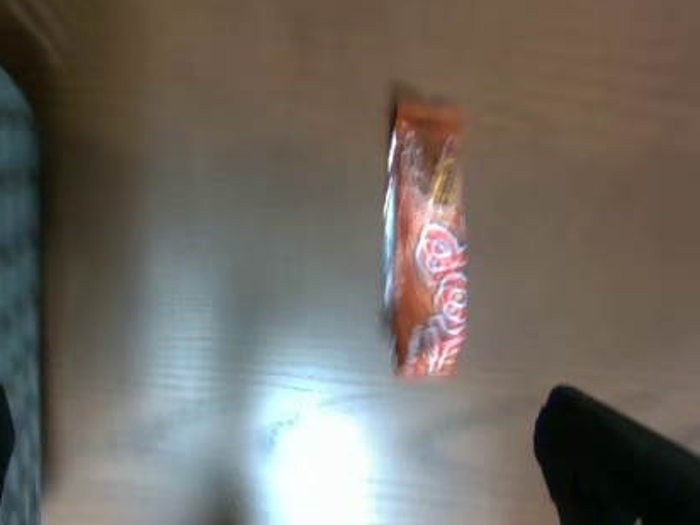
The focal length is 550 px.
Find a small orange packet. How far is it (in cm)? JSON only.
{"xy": [423, 208], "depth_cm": 37.6}
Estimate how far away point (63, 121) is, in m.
0.365
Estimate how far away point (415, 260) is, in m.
0.375
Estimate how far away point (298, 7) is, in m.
0.358
